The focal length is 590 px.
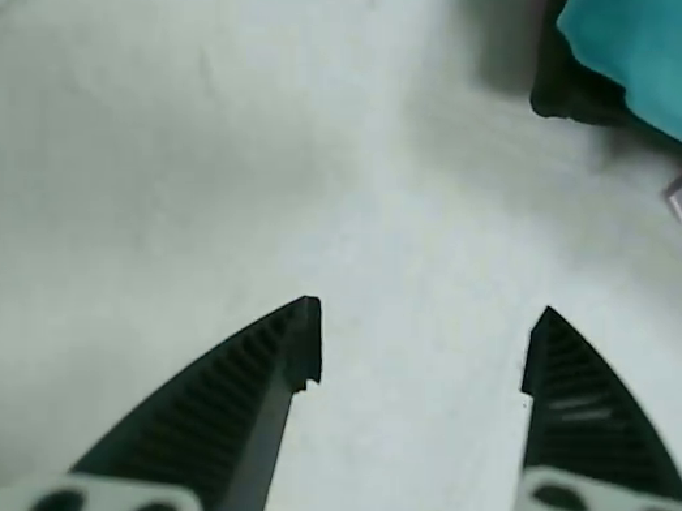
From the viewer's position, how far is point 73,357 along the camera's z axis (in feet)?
0.57

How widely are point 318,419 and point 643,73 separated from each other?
0.13 metres

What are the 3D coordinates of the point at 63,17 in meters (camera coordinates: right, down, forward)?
(-0.081, -0.070, 0.172)

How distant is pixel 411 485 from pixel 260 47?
147mm

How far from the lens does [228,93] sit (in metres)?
0.18

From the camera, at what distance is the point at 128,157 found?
176 mm

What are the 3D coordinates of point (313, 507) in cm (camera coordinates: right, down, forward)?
(-0.8, 7.9, 18.7)

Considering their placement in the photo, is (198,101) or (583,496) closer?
(583,496)

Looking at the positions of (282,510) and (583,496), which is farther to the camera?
(282,510)

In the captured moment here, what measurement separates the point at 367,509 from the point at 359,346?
5.1 centimetres

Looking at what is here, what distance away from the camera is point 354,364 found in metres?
0.19

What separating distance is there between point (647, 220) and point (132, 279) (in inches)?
6.80

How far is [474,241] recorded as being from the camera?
0.19 meters

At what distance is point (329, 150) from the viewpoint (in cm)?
18.6

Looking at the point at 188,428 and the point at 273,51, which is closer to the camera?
the point at 188,428

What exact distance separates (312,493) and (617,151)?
153 millimetres

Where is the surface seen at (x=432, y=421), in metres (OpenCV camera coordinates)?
(0.030, 0.054, 0.193)

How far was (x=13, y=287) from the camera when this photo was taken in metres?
0.17

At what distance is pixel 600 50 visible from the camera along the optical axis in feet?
0.48

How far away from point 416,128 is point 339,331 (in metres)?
0.07

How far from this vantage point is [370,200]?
0.19 m
